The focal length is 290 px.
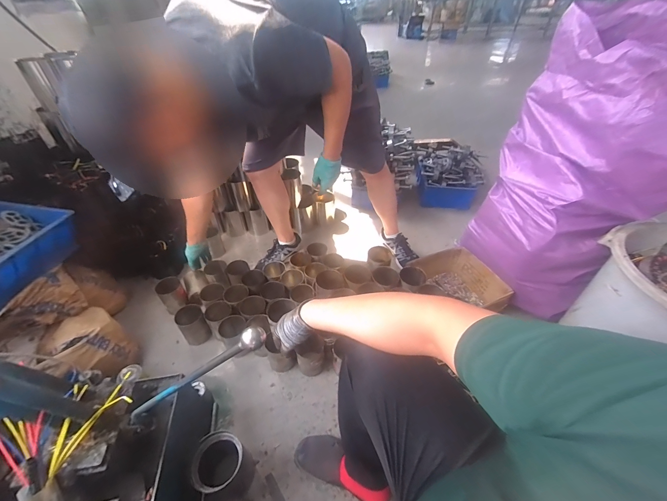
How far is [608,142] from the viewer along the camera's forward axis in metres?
0.713

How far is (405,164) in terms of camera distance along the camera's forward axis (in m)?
1.600

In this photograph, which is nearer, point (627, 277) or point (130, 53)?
point (130, 53)

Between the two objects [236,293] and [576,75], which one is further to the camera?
[236,293]

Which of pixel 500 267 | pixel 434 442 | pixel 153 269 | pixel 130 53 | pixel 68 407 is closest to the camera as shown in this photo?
pixel 434 442

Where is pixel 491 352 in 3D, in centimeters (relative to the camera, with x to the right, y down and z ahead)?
(16.5, 10.6, 30.0)

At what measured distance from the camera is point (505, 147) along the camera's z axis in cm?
101.2

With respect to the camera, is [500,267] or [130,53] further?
[500,267]

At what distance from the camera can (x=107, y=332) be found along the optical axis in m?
0.907

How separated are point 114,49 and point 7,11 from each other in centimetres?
105.5

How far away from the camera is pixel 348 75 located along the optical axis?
744mm

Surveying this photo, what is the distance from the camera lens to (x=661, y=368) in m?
0.189

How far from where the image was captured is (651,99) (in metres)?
0.664

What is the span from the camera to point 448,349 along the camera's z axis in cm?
38.9

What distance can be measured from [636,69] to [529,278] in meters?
0.608

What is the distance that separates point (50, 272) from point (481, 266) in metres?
1.517

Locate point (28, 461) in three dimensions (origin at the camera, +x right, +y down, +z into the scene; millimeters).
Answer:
(-500, 346, 472)

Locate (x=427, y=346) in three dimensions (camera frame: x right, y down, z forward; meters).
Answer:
(0.134, 0.137, 0.411)

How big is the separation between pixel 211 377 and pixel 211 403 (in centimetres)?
9.4

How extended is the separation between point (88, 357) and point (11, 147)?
0.823m

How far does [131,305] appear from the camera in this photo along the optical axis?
121.5cm

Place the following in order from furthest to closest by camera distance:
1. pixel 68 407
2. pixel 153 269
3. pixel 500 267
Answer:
pixel 153 269, pixel 500 267, pixel 68 407

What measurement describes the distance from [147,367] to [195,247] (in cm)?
44.1
